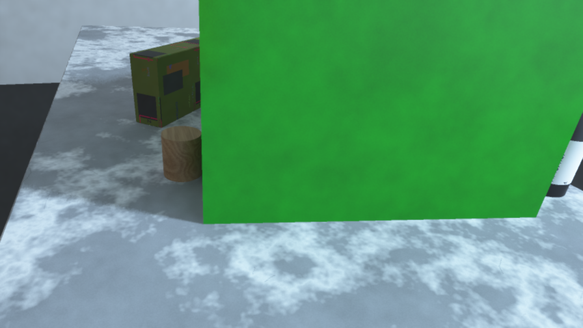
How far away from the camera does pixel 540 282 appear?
0.930ft

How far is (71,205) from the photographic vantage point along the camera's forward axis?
0.319m

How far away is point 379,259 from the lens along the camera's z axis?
0.291m

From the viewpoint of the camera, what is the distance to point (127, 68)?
69.9cm

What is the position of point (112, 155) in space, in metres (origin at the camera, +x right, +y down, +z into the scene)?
(-0.182, -0.009, 0.401)

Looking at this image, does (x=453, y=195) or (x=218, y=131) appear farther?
(x=453, y=195)

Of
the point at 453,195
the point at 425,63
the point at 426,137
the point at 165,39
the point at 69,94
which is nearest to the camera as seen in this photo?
the point at 425,63

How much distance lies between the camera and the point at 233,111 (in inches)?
10.71

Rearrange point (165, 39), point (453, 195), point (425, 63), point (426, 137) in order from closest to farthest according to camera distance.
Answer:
1. point (425, 63)
2. point (426, 137)
3. point (453, 195)
4. point (165, 39)

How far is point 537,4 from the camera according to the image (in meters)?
0.270

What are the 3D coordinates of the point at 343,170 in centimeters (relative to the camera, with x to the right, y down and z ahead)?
(4.0, 0.5, 30.7)

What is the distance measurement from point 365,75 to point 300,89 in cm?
4.7

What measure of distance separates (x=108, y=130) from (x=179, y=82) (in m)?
0.100

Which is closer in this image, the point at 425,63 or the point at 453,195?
the point at 425,63

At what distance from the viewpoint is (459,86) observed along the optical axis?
0.289 m

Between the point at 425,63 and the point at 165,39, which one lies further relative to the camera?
the point at 165,39

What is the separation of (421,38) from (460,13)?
30mm

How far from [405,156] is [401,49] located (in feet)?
0.277

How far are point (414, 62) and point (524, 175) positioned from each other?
15.3cm

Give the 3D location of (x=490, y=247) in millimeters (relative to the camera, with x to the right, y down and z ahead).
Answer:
(160, 67, 315)

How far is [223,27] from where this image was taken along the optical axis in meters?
0.246

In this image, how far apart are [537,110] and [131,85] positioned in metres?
0.542

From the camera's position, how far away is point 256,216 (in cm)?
31.5
